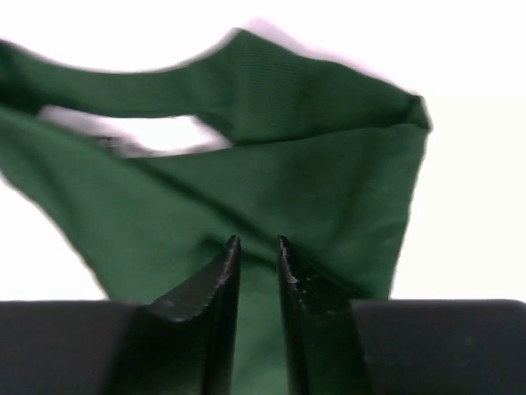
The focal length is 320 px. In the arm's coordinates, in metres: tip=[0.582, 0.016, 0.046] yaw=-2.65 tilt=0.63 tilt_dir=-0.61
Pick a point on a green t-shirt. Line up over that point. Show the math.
Green t-shirt: at (312, 189)
Going straight down, the gripper lands at: (275, 220)
Gap right in the image: about 0.019 m
Gap up in the image: about 0.018 m
Image right, in the arm's axes = (cos(yaw), sin(yaw)) = (cos(-2.65), sin(-2.65)) = (-0.882, -0.472)
Image up, in the arm's axes = (-sin(yaw), cos(yaw)) = (0.472, -0.882)
Move = gap right * image right + gap up * image up = 0.019 * (-0.882, -0.472) + 0.018 * (0.472, -0.882) = (-0.008, -0.025) m
Target = tip + move = (0.582, 0.016) + (-0.008, -0.025) = (0.574, -0.009) m
Distance to move = sqrt((-0.008)^2 + (-0.025)^2) = 0.026 m
Lined up before moving (within 0.02 m)? 0.026 >= 0.02, so no
